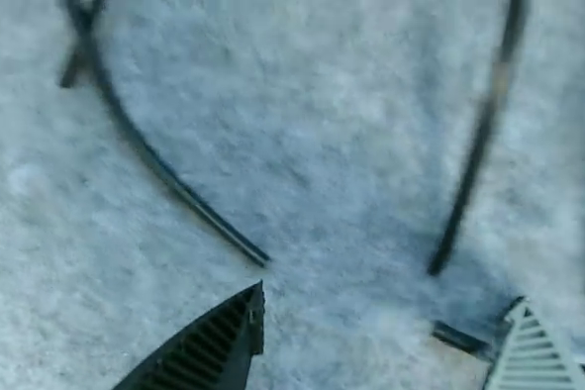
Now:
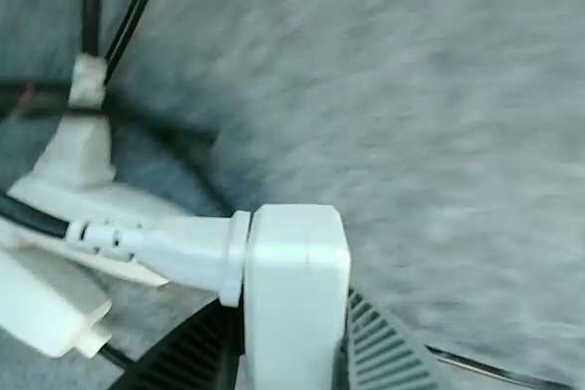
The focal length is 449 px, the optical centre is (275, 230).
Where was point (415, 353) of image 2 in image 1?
on the gripper
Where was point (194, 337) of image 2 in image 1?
on the gripper
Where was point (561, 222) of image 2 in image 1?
out of view
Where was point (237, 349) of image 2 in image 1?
on the gripper
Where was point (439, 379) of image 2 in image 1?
on the gripper
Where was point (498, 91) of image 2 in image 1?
out of view
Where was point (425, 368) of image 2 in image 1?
on the gripper
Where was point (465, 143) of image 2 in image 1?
out of view
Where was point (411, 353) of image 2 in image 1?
on the gripper
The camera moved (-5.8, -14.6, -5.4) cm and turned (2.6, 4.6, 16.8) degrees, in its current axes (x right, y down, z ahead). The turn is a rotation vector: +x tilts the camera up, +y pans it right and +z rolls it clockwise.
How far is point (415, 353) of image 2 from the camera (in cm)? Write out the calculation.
Match in image 1: it moves with the camera, so can't triangulate
Depth: about 9.9 cm
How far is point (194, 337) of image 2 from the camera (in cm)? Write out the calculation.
Match in image 1: it moves with the camera, so can't triangulate
Depth: about 10.6 cm
